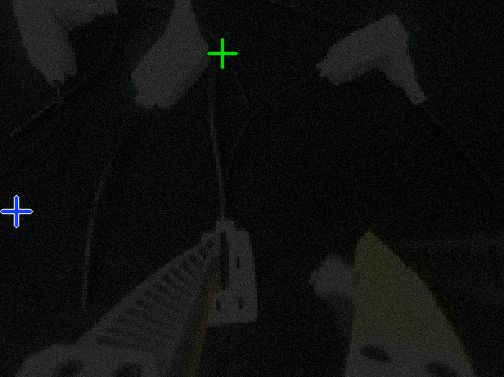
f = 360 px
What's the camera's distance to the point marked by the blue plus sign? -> 8.6 inches
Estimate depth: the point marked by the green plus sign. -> 9.7 inches
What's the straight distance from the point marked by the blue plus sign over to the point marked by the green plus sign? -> 6.5 inches
